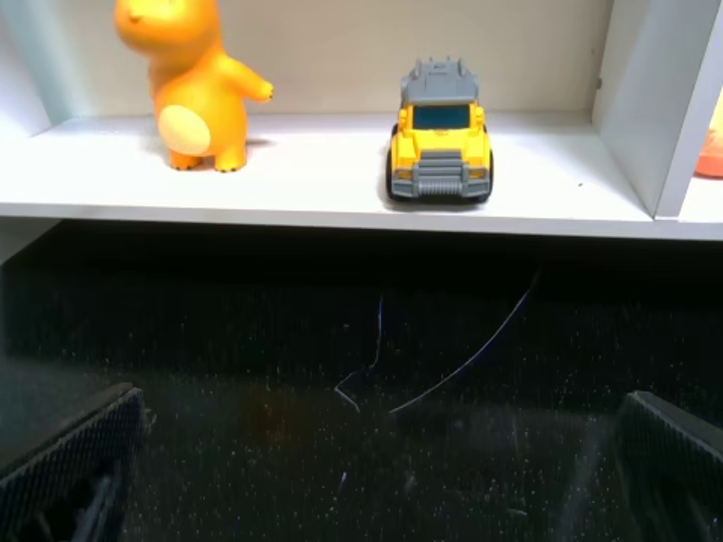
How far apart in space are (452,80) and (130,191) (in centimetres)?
23.3

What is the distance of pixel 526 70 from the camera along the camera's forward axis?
419 millimetres

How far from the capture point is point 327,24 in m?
0.424

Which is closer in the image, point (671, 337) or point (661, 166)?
point (661, 166)

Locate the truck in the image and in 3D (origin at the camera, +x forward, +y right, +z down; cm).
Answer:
(442,134), at (27.2, 4.5, -7.6)

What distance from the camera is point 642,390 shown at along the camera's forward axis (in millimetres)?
287

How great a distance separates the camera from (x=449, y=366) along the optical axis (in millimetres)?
312

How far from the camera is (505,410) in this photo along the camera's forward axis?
28.1 cm

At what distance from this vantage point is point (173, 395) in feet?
1.001

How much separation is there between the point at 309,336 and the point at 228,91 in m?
0.180

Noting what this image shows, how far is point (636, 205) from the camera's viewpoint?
286 mm

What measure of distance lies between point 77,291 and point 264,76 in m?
0.256

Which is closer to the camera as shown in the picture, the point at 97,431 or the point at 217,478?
the point at 97,431

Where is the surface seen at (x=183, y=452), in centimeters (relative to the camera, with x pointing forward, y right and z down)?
(26.9, -10.0, 10.1)

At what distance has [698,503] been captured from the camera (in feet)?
0.229

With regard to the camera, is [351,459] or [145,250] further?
[145,250]

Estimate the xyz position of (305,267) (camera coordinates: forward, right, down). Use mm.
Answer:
(416, -48, -3)

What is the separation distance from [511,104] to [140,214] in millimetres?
325
